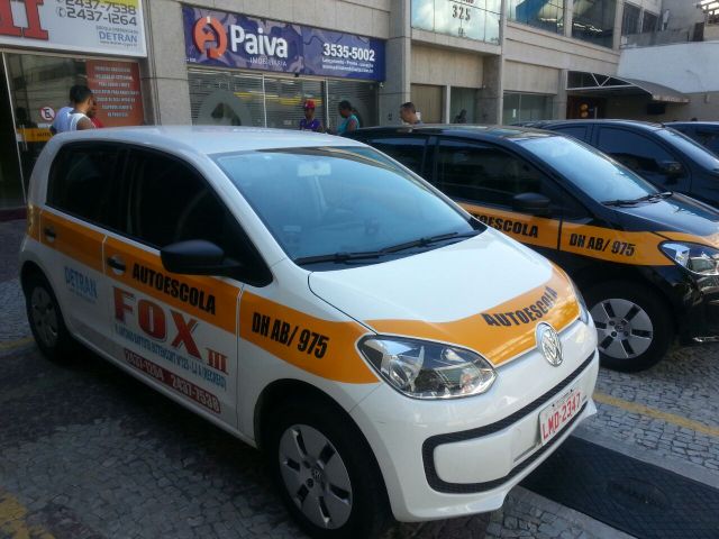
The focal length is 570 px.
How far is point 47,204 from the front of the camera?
12.7ft

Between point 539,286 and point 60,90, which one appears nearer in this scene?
point 539,286

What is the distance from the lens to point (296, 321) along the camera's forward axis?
7.48 feet

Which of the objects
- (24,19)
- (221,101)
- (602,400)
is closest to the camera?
(602,400)

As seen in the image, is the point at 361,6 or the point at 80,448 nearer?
the point at 80,448

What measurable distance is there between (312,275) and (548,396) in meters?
1.08

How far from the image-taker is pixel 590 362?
268 cm

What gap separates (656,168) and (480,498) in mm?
5481

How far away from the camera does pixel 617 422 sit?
3.43 meters

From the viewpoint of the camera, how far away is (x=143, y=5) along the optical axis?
9.88m

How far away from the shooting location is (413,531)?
8.23 ft

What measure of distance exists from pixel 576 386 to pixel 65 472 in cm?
252

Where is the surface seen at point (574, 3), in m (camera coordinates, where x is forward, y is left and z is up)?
(25.55, -9.60, 11.86)

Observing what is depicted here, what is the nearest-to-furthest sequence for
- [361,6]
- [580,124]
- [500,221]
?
[500,221], [580,124], [361,6]

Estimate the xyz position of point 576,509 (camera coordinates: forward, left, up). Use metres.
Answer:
(2.65, -1.01, -1.11)

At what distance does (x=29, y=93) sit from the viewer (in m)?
8.79

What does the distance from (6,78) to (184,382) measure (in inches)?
311

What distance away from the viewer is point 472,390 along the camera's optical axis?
209 cm

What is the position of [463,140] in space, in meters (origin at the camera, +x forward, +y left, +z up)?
(4.93, -0.89, 1.11)

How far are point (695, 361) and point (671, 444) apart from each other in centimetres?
143

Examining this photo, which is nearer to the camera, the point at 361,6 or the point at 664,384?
the point at 664,384

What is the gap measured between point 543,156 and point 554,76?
2259 centimetres

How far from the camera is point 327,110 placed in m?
14.3
